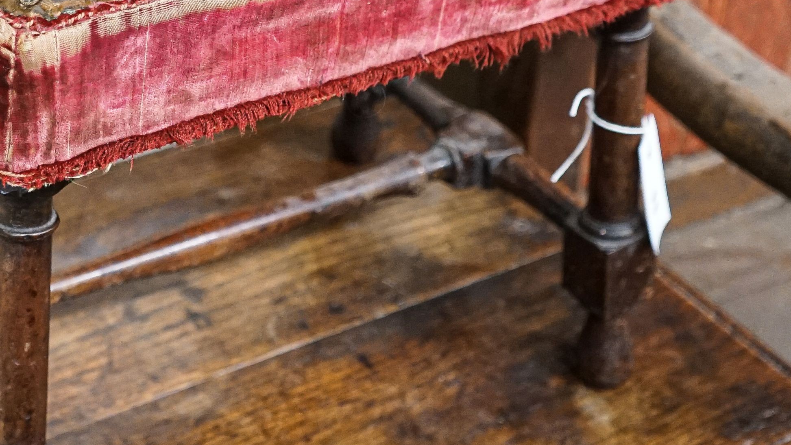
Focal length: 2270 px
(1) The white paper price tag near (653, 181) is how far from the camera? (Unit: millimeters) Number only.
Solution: 1093
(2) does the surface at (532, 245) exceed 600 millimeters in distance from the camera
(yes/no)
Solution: yes
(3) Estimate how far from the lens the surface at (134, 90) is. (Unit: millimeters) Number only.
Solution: 863
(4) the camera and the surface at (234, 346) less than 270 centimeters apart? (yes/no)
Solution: yes
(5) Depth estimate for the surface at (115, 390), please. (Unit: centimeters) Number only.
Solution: 114.1
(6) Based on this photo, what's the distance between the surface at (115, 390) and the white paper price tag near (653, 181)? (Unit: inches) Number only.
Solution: 11.3
